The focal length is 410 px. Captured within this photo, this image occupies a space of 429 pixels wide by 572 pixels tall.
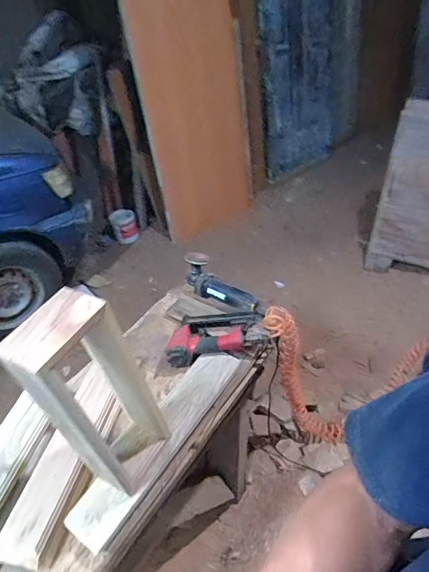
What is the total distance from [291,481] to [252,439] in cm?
19.6

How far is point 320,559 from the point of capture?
1.179ft

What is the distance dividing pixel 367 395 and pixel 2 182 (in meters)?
2.02

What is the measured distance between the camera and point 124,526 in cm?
82.4

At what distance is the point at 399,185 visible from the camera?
2.43m

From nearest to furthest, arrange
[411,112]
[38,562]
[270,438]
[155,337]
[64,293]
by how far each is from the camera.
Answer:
[64,293] < [38,562] < [155,337] < [270,438] < [411,112]

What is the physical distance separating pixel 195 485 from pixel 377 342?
1.21 metres

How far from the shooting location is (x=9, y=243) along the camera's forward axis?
221.4 cm

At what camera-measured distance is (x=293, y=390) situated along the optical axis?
1481 mm

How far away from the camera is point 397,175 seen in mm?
2405

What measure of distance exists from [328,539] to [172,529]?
3.526ft

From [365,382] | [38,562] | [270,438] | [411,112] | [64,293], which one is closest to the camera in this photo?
[64,293]

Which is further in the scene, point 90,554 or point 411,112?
point 411,112

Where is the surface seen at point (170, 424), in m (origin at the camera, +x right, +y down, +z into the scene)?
(-0.097, 0.307, 0.924)

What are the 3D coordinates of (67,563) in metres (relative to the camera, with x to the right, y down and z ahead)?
(-0.283, 0.537, 0.807)

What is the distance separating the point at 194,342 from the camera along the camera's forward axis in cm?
109.3

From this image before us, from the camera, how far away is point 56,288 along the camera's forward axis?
2458 millimetres

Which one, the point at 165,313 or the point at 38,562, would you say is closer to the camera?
the point at 38,562

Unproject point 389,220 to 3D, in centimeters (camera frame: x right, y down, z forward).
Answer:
(104.5, -38.9, 248.0)

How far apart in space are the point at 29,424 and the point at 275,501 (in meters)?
0.90

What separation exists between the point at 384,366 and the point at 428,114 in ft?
4.70

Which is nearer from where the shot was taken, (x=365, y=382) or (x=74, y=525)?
(x=74, y=525)

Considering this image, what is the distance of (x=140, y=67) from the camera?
2.56m
